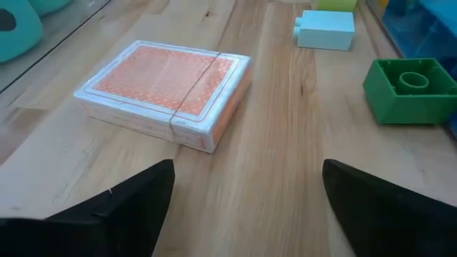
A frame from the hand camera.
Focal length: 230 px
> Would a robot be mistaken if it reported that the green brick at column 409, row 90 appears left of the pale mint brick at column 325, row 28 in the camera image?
yes
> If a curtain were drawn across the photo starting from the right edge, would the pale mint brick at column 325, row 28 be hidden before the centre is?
yes
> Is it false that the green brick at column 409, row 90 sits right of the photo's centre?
no
